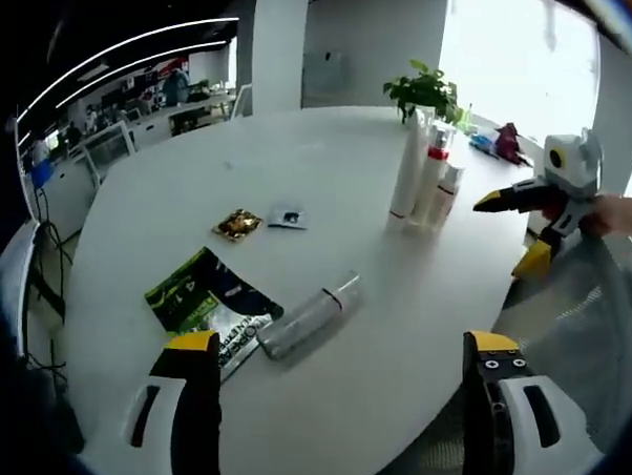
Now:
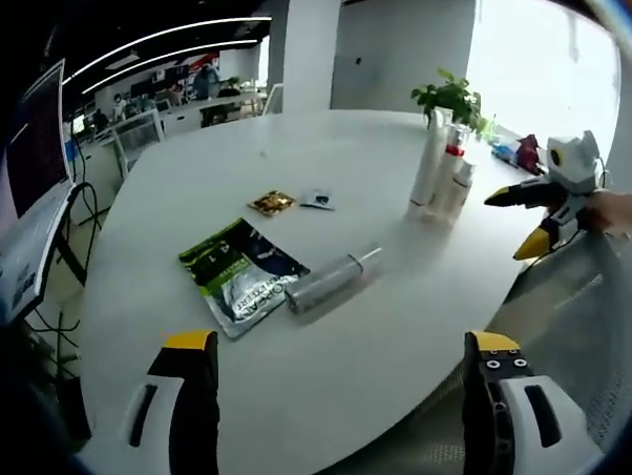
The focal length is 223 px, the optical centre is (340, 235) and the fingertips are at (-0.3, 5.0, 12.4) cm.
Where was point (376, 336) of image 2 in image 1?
[361, 378]
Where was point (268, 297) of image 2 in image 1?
[241, 343]
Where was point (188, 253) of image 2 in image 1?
[154, 293]
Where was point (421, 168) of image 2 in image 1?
[401, 175]
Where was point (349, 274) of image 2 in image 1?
[325, 313]
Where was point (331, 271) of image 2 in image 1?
[305, 310]
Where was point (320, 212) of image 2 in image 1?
[290, 233]
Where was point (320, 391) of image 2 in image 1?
[308, 439]
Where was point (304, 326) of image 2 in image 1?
[283, 372]
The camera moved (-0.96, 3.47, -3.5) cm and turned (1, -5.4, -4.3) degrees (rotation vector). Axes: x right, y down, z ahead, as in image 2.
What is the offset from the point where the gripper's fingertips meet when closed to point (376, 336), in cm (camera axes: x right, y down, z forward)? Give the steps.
Same point in image 1: (361, 378)
Lens distortion: too large to triangulate
Depth by eye ≈ 20.5 cm
Right of the camera ≈ 3.6 cm
Down from the camera ≈ 10.1 cm
Offset = (right, down, depth) - fingertips = (3.6, 10.1, 20.5) - (-0.3, 5.0, 12.4) = (3.9, 5.1, 8.1) cm
Would the fingertips close on that exact spot? no
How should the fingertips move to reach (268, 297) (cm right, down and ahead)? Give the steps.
Same point in image 1: (241, 343)
Lens distortion: too large to triangulate
Depth by eye ≈ 22.6 cm
Right of the camera ≈ -7.9 cm
Down from the camera ≈ 6.7 cm
Offset = (right, down, depth) - fingertips = (-7.9, 6.7, 22.6) - (-0.3, 5.0, 12.4) = (-7.6, 1.7, 10.2) cm
Would the fingertips close on that exact spot? no
